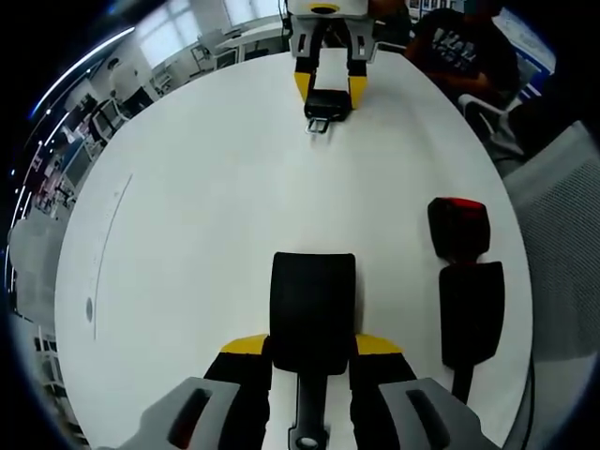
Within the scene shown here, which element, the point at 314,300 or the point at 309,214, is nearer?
the point at 314,300

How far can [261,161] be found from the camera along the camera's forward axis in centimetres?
19.5

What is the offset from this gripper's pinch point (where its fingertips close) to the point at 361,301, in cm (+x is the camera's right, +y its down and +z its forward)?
(3.4, -1.3, 2.0)

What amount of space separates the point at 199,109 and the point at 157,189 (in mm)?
199

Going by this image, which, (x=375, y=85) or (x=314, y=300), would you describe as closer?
(x=314, y=300)

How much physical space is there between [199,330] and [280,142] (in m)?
0.207

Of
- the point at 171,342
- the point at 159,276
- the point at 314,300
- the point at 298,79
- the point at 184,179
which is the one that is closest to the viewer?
the point at 314,300

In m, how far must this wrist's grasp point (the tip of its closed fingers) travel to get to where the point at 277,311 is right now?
0.030

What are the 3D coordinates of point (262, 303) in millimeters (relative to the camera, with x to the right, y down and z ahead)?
(-36, 49, 143)

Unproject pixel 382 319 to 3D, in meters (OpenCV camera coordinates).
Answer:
(0.052, 0.058, 0.129)

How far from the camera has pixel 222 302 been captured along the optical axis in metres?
0.146

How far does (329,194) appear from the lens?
17.0cm

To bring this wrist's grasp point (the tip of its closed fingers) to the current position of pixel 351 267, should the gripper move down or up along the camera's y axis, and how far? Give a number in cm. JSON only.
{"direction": "up", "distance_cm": 4.3}

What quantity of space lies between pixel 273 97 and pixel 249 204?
0.202 m

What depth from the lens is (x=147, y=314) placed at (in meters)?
0.147

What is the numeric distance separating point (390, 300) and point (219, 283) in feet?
0.449

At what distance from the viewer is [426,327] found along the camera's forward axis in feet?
0.398

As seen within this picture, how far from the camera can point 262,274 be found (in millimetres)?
151

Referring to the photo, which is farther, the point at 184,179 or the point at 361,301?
the point at 184,179

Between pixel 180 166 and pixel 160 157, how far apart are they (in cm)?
7.9

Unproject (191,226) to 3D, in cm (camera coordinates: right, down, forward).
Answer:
(-12.0, -1.3, 17.6)

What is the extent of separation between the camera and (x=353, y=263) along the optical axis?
0.355 ft

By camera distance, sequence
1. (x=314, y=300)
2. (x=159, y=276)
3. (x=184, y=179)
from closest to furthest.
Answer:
(x=314, y=300) → (x=159, y=276) → (x=184, y=179)

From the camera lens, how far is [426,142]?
0.183 metres

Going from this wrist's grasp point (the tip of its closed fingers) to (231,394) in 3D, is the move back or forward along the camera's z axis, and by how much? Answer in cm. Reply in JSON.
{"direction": "back", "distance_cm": 6.7}

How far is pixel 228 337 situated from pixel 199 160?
210 mm

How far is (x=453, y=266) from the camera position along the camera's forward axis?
0.365 feet
